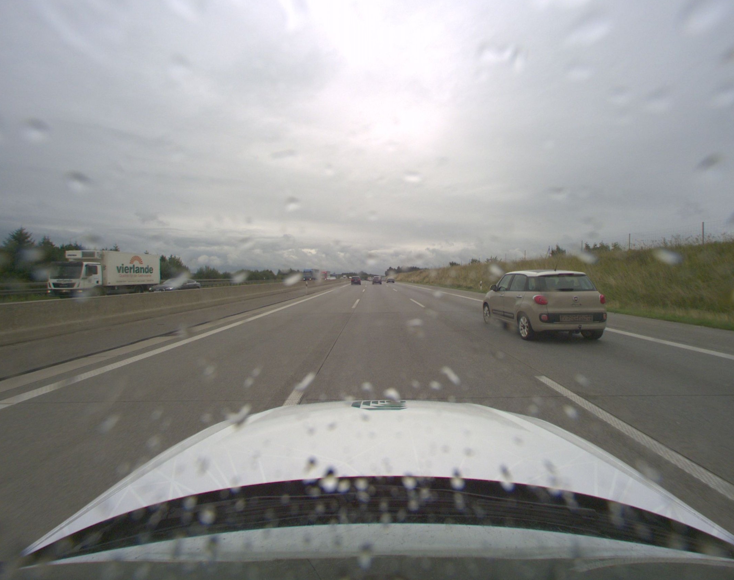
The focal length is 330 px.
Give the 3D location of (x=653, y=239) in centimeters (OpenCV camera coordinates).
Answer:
(1821, -320, 2051)

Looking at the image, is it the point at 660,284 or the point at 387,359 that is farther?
the point at 660,284

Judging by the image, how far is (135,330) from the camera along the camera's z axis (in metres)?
9.71

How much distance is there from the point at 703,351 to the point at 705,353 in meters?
0.16

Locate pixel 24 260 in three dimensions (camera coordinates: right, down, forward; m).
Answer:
(-52.50, -4.53, 51.95)

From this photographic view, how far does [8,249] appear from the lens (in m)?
55.7

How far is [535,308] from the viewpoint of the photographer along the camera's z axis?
7.19 metres

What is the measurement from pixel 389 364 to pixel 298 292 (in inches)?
1043

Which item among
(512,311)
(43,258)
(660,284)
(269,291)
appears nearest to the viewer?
(512,311)

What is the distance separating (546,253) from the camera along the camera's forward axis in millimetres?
32980

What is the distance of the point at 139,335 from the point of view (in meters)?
9.19

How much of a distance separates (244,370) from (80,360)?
372 cm

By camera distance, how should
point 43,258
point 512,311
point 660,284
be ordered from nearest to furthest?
point 512,311
point 660,284
point 43,258

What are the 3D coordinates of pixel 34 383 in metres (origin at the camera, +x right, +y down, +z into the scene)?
(-4.98, 1.36, 5.15)

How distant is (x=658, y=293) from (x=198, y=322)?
67.2ft

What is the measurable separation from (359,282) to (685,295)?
163ft

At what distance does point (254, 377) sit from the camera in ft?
17.2

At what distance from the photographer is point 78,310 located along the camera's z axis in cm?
942

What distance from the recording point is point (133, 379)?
525 centimetres

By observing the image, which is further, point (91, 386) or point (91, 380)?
point (91, 380)

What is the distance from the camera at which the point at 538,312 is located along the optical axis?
709 centimetres

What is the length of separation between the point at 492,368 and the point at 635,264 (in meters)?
20.4

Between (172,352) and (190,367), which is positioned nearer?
(190,367)
